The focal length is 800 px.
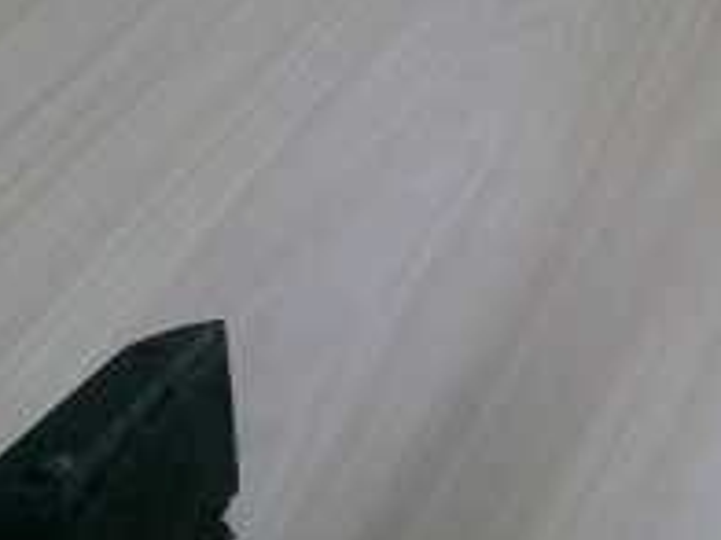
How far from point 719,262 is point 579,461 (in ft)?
0.268

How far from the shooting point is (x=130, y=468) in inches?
2.98

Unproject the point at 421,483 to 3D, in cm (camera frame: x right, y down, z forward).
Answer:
(1.8, 6.0, 22.3)

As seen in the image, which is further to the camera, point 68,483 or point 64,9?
point 64,9

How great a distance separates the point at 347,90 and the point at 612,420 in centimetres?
14.5

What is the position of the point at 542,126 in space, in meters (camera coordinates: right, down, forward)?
(0.063, -0.049, 0.273)

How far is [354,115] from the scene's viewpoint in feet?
0.920

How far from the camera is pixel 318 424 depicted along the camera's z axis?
0.233 metres

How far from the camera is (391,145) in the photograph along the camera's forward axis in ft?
0.900

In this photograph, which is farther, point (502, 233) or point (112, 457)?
point (502, 233)

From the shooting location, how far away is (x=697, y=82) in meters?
0.277

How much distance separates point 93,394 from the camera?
82mm

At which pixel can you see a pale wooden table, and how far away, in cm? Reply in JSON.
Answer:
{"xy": [432, 167], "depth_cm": 26.9}

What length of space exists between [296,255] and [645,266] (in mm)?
111

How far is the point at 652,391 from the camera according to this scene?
0.750ft

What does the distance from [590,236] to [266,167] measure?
0.358ft

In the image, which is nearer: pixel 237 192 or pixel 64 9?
pixel 237 192

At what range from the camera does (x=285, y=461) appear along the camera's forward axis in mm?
230
